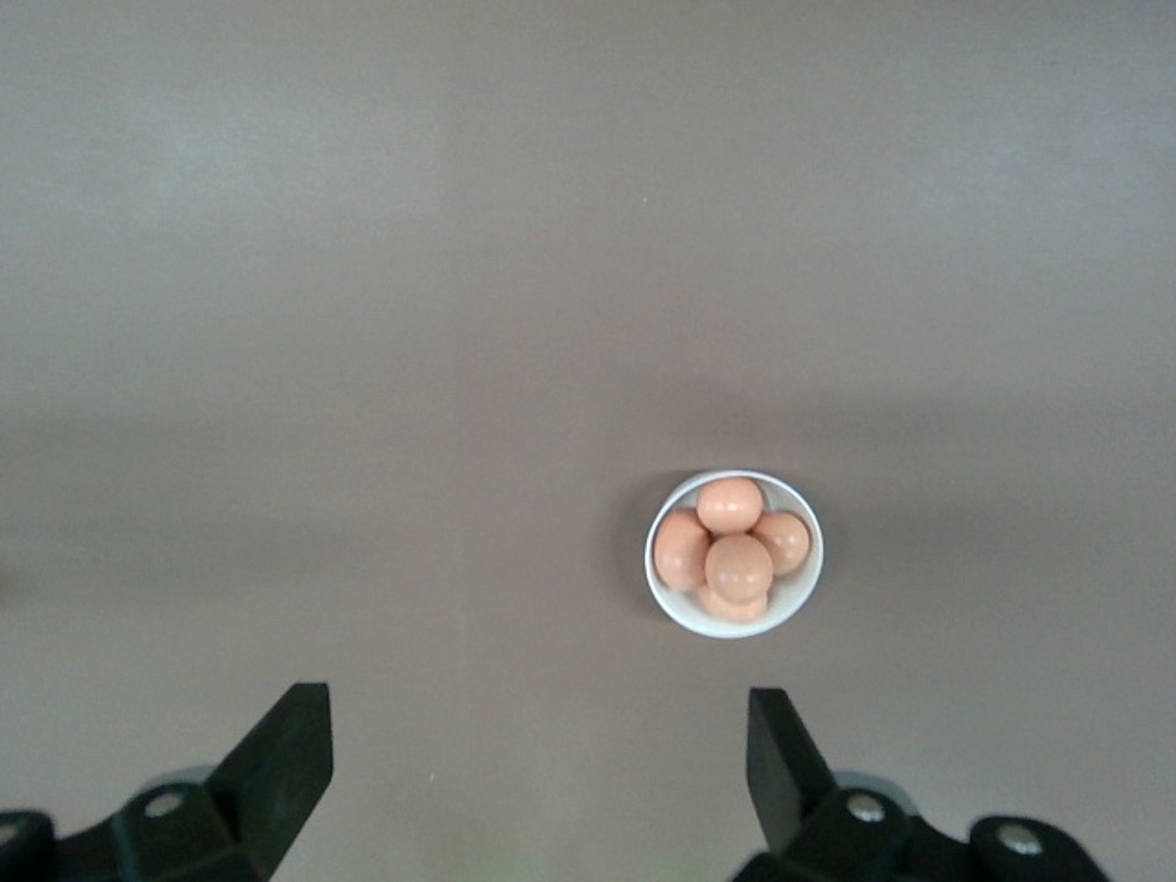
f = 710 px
Input: With the gripper opened to 6 cm, will the egg near (728, 500) fit between the fingers? Return a boolean.
Output: true
Input: Checking: how far is the bowl near (791, 588) from my camera right now (cm)?
Output: 48.5 cm
